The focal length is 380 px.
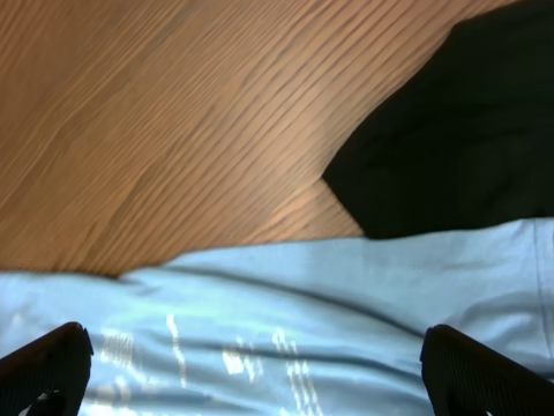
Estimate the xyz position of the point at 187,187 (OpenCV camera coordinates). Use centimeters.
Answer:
(-9.4, -2.1, 38.6)

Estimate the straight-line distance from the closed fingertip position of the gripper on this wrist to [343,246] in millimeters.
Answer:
284

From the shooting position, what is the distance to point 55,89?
0.39 m

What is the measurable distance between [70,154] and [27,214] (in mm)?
99

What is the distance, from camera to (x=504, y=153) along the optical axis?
0.33 m

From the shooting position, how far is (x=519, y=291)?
345mm

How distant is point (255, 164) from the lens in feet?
1.21

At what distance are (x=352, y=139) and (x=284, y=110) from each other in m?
0.07

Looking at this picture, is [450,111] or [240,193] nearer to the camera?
[450,111]

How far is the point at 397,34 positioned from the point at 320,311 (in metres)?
0.27

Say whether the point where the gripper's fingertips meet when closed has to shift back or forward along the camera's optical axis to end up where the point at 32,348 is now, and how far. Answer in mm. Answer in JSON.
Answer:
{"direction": "back", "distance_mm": 21}

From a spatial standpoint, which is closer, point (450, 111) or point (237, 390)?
point (450, 111)

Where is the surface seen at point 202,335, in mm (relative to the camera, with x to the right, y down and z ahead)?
(-84, 143, 415)

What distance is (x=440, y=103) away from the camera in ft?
1.08

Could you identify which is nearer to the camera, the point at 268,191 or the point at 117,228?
the point at 268,191

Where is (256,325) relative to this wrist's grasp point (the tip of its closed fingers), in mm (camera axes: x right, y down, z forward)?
(-16, 91, 306)

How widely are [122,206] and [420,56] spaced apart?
0.33 metres

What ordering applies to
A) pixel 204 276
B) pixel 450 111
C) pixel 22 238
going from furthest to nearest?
pixel 22 238 > pixel 204 276 > pixel 450 111

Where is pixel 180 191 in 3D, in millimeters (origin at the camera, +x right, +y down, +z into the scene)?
(-102, -18, 388)

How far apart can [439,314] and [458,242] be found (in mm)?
74

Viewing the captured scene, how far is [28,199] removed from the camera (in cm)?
42.3

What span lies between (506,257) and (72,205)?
1.464 feet

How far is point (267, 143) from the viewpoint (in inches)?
14.33

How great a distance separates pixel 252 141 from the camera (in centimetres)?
36.6

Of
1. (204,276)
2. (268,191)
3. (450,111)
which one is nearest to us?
(450,111)

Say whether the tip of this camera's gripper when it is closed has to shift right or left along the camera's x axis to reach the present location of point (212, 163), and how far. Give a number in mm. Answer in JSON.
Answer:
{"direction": "left", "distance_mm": 60}

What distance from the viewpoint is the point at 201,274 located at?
1.318 feet
